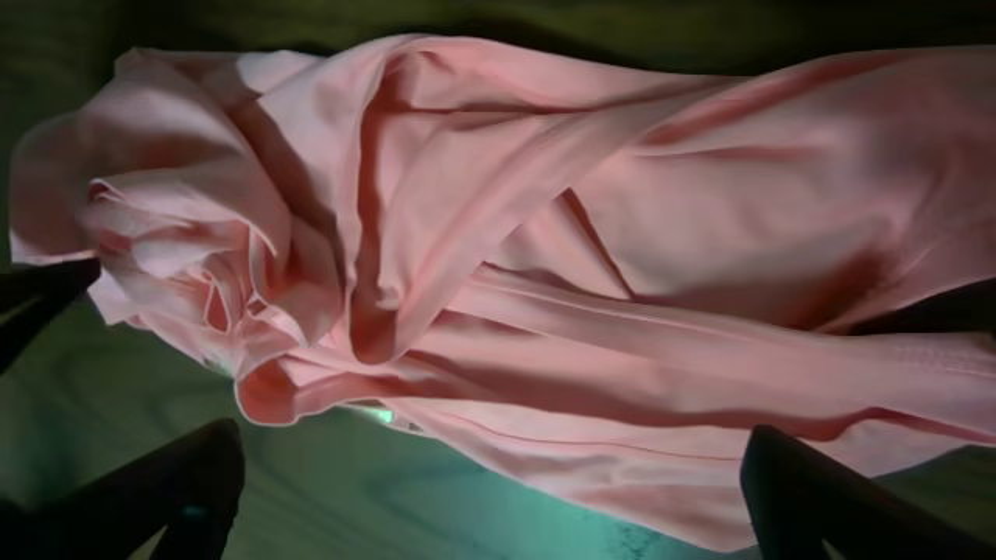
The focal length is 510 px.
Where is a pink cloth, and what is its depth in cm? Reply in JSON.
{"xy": [557, 249], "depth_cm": 20.2}
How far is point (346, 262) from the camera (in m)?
0.24
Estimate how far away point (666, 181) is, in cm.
18.9
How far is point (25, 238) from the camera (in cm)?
24.0
